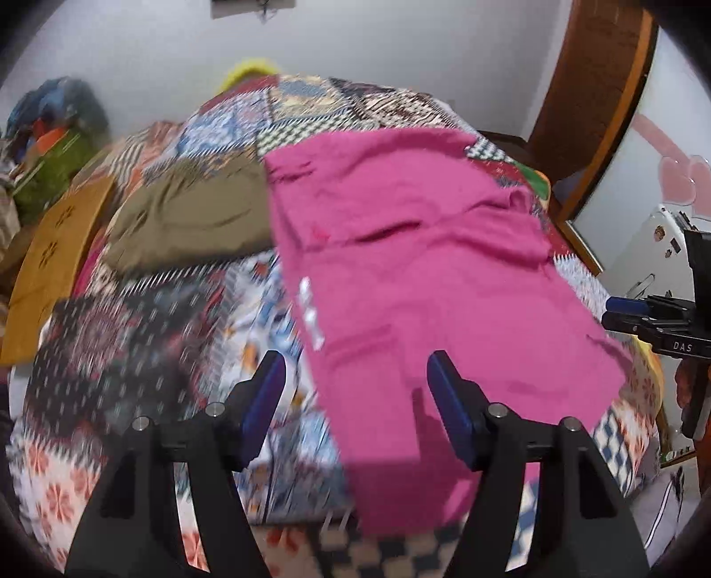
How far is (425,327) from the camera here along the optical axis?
7.00 inches

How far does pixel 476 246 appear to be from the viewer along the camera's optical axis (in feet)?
0.826

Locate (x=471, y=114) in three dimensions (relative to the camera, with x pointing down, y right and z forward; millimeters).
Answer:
(-1266, 841, 1588)

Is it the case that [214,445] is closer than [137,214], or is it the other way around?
[214,445]

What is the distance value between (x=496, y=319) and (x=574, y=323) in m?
0.111

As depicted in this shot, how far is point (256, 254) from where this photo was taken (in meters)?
0.270

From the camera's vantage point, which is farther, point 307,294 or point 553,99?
point 553,99

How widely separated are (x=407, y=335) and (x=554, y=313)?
0.151 metres

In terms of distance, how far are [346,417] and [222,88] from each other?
155.2 centimetres

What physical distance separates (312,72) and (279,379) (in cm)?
157.4

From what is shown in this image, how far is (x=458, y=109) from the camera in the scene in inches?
60.49

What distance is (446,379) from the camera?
9.1 cm

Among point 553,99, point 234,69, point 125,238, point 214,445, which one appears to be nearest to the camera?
point 214,445

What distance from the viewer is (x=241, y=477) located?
139 millimetres

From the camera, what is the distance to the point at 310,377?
17.3 centimetres

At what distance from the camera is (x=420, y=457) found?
0.122 meters

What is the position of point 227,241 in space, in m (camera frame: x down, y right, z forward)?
(-0.048, -0.139, 0.268)

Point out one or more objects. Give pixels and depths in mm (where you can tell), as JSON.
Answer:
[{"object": "patchwork quilt", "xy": [133, 356], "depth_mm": 165}, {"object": "door", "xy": [591, 76]}]
